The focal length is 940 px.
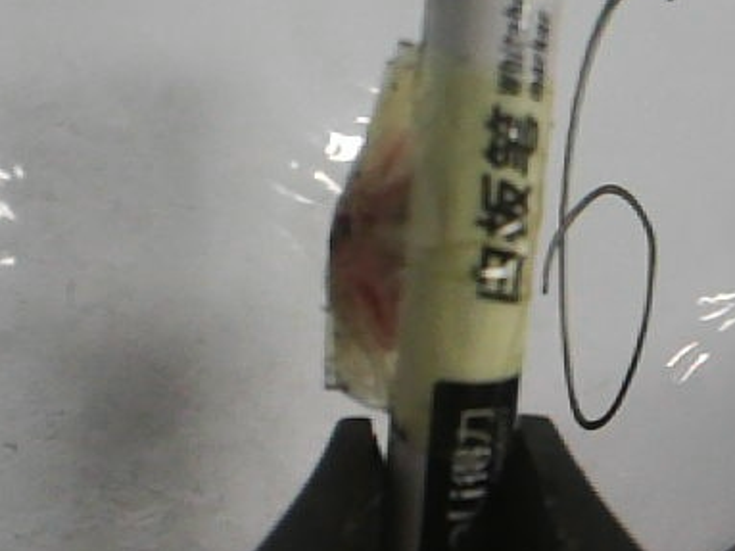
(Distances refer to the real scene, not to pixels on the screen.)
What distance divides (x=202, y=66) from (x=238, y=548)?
8.9 cm

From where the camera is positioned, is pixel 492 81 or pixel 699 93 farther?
pixel 699 93

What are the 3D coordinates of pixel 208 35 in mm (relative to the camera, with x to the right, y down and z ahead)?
(-28, -42, 167)

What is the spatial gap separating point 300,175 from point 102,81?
0.133 feet

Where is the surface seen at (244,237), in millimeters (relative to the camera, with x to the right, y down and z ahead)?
(-22, -7, 176)

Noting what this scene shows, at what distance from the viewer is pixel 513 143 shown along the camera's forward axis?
0.087 meters

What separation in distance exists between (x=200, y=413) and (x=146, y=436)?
1.0 centimetres

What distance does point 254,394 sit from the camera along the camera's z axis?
0.182 metres

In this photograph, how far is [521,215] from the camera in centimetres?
8.9

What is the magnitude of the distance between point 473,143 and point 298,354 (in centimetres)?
10.7

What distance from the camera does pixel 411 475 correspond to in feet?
0.312

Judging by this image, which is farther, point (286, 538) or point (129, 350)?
point (129, 350)

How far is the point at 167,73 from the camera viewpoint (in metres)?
0.164

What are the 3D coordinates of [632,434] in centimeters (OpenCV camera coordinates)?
(7.0, 4.2, 25.0)

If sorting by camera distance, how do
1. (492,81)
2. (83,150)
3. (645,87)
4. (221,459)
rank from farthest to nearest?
(645,87) > (221,459) > (83,150) > (492,81)

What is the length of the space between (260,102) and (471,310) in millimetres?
96

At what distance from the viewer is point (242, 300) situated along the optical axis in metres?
0.178

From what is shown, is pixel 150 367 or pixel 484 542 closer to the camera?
pixel 484 542

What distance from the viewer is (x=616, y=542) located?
0.086m

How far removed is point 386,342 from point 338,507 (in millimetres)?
19

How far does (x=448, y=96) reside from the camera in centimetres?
8.6

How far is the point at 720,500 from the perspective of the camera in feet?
0.911

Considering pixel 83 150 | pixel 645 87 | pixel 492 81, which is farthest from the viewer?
pixel 645 87
